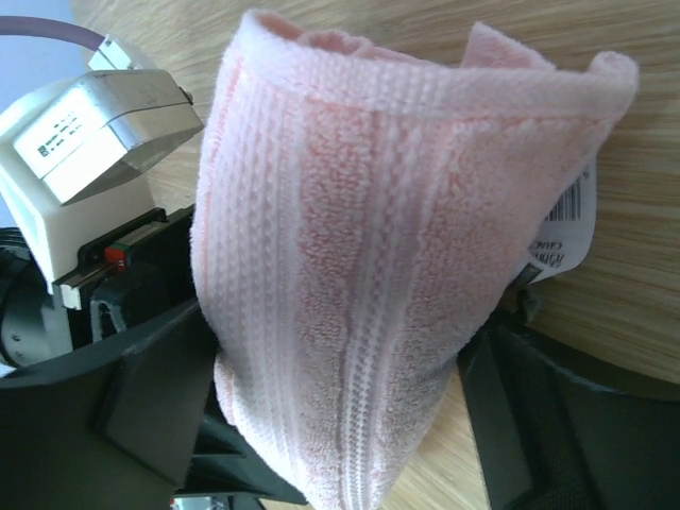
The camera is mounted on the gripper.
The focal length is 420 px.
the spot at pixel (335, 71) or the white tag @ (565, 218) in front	the spot at pixel (335, 71)
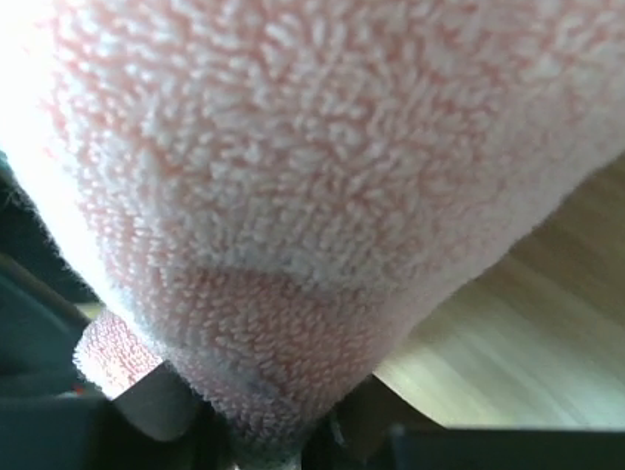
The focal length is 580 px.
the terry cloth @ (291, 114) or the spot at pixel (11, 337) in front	the terry cloth @ (291, 114)
